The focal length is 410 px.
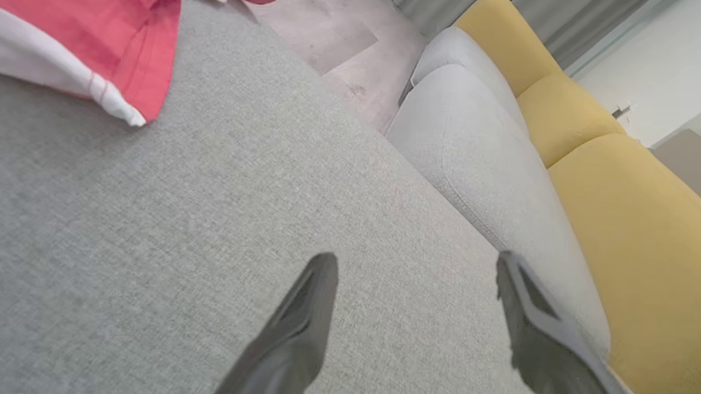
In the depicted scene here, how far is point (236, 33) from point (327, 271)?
306mm

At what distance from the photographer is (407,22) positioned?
3.262 meters

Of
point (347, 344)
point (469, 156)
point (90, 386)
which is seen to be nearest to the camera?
point (90, 386)

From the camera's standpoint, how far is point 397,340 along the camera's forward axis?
0.230m

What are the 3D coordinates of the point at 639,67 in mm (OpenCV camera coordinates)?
(1781, -820, 2319)

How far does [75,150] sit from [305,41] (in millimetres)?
1439

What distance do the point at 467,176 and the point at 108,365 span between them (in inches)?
23.77

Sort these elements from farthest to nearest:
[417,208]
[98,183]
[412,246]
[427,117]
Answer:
[427,117] > [417,208] > [412,246] > [98,183]

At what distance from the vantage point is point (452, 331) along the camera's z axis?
0.877 ft

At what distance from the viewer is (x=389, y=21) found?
9.300 feet

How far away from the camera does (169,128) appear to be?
224mm

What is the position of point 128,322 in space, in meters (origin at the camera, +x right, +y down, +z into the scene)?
(-0.079, 0.045, 0.153)

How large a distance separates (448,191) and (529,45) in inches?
93.32

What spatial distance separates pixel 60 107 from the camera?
0.192 m

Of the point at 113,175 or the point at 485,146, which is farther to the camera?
the point at 485,146

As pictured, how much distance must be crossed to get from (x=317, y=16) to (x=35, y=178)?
178.9cm

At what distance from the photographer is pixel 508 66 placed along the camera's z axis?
2.626m

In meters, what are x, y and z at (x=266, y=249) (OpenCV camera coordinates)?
(-0.042, 0.027, 0.213)

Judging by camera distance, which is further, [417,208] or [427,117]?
[427,117]

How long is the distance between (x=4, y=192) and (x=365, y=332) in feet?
0.527

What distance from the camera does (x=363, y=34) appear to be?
213.8 cm

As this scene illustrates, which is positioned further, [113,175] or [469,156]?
[469,156]

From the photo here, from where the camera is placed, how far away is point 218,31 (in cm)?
33.0
